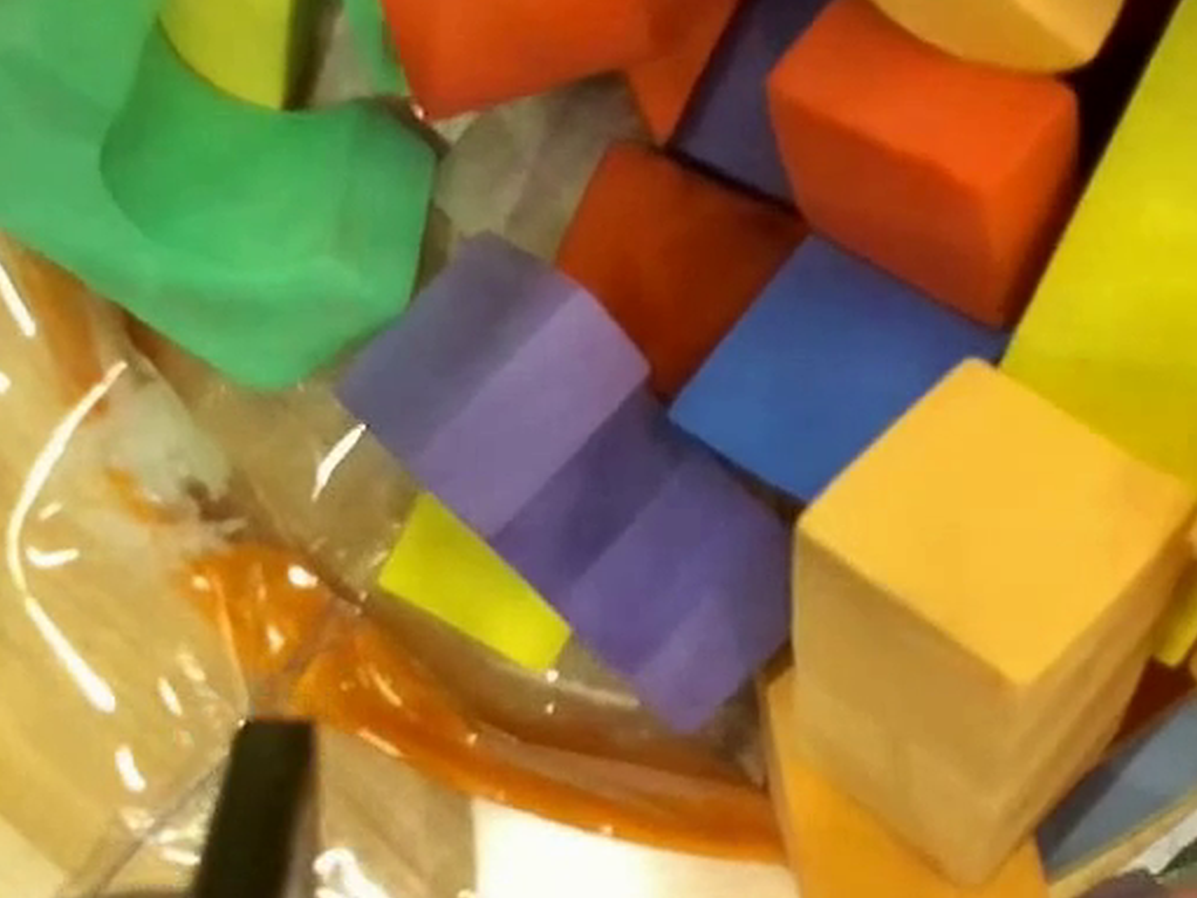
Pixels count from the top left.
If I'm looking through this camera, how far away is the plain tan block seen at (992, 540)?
~8.5 in
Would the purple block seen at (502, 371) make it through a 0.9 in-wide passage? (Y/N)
N
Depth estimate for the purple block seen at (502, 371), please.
~9.8 in
